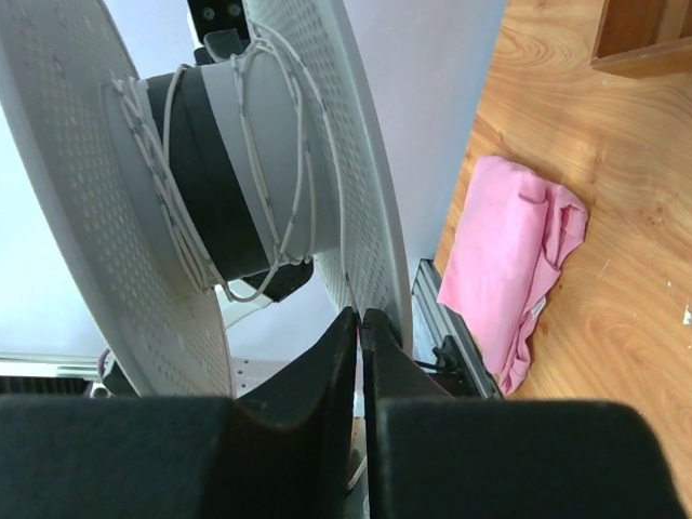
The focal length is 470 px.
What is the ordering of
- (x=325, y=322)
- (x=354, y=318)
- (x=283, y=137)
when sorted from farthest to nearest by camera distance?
(x=325, y=322)
(x=283, y=137)
(x=354, y=318)

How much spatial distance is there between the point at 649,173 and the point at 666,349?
140 mm

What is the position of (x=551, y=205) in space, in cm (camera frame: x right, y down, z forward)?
(21.1, -5.5, 46.1)

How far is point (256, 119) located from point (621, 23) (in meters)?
0.353

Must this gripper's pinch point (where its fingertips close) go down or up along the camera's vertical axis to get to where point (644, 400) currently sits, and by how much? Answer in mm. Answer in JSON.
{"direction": "down", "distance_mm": 89}

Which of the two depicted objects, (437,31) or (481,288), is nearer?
(481,288)

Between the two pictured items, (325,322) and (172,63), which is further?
(325,322)

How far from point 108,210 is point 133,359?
38 millimetres

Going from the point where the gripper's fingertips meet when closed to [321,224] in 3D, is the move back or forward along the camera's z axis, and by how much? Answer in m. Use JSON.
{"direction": "forward", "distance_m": 0.019}

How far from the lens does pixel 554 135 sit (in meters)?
0.492

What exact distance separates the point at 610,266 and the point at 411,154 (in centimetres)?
44.7

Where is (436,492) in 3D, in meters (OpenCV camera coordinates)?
(0.006, 0.015, 0.029)

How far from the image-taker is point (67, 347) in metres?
0.933

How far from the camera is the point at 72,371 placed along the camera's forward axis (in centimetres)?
94.3

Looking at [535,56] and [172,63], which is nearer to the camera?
[535,56]

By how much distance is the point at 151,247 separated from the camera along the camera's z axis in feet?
0.489

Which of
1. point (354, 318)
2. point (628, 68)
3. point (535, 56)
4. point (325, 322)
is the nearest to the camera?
point (354, 318)

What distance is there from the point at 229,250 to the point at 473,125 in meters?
0.679

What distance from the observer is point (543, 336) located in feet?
1.559

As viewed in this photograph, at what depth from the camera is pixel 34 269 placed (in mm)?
842

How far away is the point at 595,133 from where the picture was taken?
42.4 centimetres

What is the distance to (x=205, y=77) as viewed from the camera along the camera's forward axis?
6.22 inches

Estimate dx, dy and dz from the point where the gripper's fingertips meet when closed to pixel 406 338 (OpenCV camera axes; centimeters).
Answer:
(1.1, 0.3, -2.4)

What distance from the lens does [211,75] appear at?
6.22 inches

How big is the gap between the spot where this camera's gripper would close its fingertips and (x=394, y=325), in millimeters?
22

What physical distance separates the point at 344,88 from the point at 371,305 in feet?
0.220

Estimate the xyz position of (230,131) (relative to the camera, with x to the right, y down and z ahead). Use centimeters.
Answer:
(-3.7, -4.2, 15.4)
